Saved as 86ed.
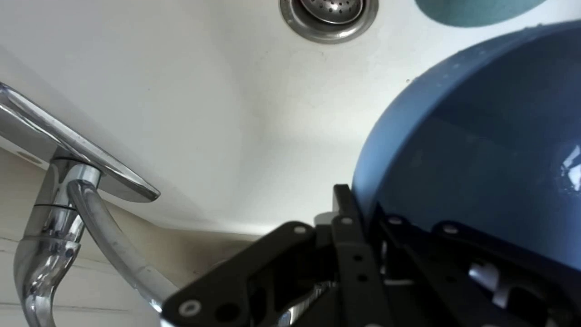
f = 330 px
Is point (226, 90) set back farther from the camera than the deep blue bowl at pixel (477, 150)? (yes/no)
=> yes
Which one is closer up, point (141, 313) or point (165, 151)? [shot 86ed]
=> It looks like point (165, 151) is nearer.
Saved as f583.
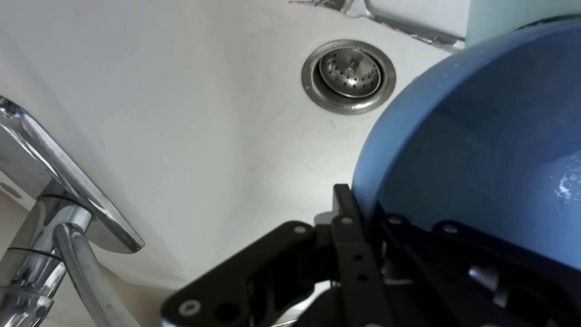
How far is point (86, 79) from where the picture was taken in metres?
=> Looks like 0.244 metres.
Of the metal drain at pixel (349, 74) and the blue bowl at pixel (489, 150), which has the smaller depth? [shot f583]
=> The blue bowl, it seems.
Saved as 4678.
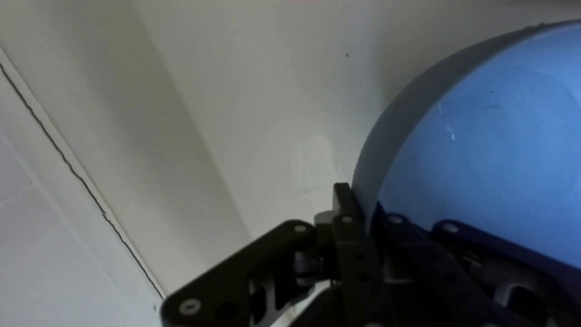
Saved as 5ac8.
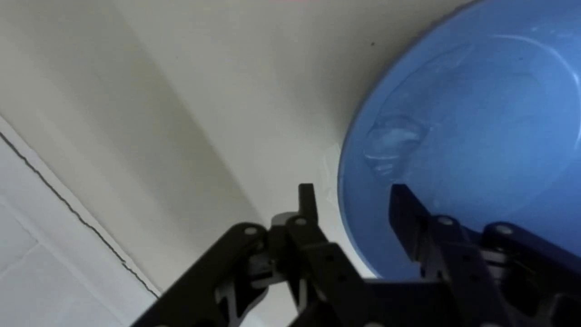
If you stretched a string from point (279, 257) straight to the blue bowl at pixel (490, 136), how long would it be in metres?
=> approx 0.158 metres
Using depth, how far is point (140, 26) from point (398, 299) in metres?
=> About 0.199 metres apart.
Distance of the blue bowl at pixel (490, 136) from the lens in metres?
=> About 0.201 metres from the camera.
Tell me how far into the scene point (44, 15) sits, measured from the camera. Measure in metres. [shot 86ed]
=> Around 0.249 metres.
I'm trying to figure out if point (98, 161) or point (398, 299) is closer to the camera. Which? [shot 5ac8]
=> Point (398, 299) sits closer.
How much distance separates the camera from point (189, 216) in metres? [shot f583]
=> Maybe 0.475 metres.
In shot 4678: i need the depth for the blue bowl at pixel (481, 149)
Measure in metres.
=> Roughly 0.176 metres from the viewpoint.
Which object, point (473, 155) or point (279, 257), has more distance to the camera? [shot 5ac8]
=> It's point (473, 155).
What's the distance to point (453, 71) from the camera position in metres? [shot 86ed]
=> The depth is 0.122 metres.
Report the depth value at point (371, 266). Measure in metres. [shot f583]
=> The camera is 0.093 metres from point (371, 266).
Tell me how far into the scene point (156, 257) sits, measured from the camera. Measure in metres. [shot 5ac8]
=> The camera is 0.273 metres from point (156, 257).
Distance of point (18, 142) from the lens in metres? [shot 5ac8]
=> Estimated at 0.235 metres.
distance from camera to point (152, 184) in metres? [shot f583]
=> It's roughly 0.372 metres from the lens.
